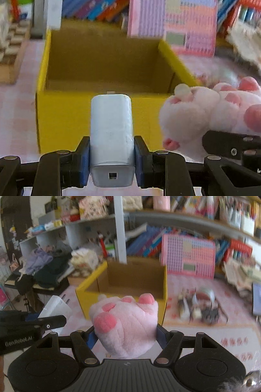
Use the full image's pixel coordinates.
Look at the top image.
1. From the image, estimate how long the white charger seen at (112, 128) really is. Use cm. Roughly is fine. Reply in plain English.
6 centimetres.
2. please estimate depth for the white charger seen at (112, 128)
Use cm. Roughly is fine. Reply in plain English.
Somewhere near 13 centimetres.
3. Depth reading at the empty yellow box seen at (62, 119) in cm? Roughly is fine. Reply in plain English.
The camera is 31 centimetres from the empty yellow box seen at (62, 119).
